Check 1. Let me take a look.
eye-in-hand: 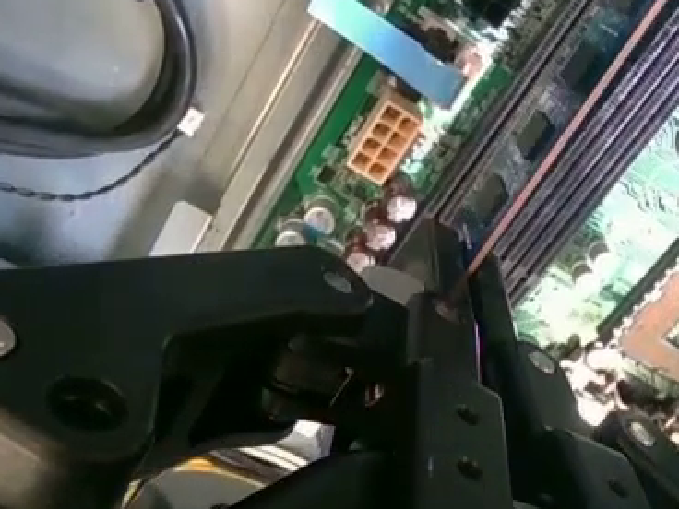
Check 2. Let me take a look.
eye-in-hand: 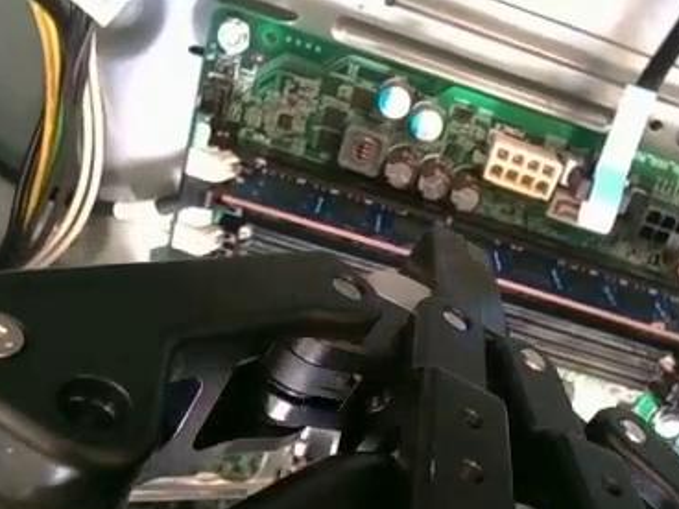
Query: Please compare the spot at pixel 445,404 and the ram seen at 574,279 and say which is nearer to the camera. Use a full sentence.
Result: The nearer to the camera, of the spot at pixel 445,404 and the ram seen at 574,279, is the spot at pixel 445,404.
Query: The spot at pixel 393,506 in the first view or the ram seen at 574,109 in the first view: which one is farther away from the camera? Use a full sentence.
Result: Between the spot at pixel 393,506 in the first view and the ram seen at 574,109 in the first view, the one lying at greater depth is the ram seen at 574,109 in the first view.
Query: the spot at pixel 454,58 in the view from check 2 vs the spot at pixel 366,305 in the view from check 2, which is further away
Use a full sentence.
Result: Checking the spot at pixel 454,58 in the view from check 2 against the spot at pixel 366,305 in the view from check 2, the farther from the camera turns out to be the spot at pixel 454,58 in the view from check 2.
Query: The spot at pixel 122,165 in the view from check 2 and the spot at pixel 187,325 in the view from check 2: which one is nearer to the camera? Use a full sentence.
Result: Of the spot at pixel 122,165 in the view from check 2 and the spot at pixel 187,325 in the view from check 2, the lower depth value goes to the spot at pixel 187,325 in the view from check 2.
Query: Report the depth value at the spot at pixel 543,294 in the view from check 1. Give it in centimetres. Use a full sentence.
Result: The distance from the camera to the spot at pixel 543,294 in the view from check 1 is 19.4 centimetres.
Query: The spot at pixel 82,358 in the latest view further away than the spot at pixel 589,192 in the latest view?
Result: nope
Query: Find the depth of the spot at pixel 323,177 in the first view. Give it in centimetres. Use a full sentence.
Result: The range from the camera to the spot at pixel 323,177 in the first view is 18.2 centimetres.
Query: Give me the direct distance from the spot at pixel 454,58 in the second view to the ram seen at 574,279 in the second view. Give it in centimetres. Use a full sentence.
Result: The segment joining the spot at pixel 454,58 in the second view and the ram seen at 574,279 in the second view has a length of 6.6 centimetres.
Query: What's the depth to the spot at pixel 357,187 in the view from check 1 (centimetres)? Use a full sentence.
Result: The range from the camera to the spot at pixel 357,187 in the view from check 1 is 18.1 centimetres.
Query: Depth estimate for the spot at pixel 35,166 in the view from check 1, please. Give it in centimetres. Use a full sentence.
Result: The camera sees the spot at pixel 35,166 in the view from check 1 at a depth of 20.2 centimetres.
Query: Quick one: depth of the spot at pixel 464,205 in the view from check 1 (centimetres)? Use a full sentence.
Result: Looking through the camera, the spot at pixel 464,205 in the view from check 1 is about 17.7 centimetres away.
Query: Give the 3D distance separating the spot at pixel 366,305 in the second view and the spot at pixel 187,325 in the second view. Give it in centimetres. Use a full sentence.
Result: In the real scene, the spot at pixel 366,305 in the second view and the spot at pixel 187,325 in the second view are separated by 3.2 centimetres, point to point.
